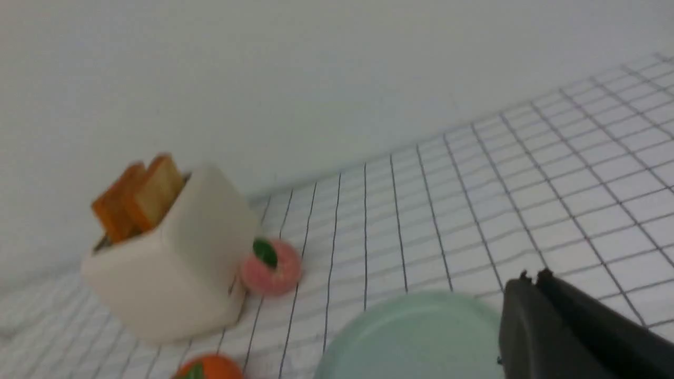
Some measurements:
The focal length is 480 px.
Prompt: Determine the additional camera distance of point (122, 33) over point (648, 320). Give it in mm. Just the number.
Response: 352

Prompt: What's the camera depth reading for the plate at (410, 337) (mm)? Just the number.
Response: 463

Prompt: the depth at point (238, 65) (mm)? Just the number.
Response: 751

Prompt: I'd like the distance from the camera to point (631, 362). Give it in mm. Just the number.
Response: 79

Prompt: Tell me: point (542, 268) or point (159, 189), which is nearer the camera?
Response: point (542, 268)

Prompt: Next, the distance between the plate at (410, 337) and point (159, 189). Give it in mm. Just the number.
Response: 344

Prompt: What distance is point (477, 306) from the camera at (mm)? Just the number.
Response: 445

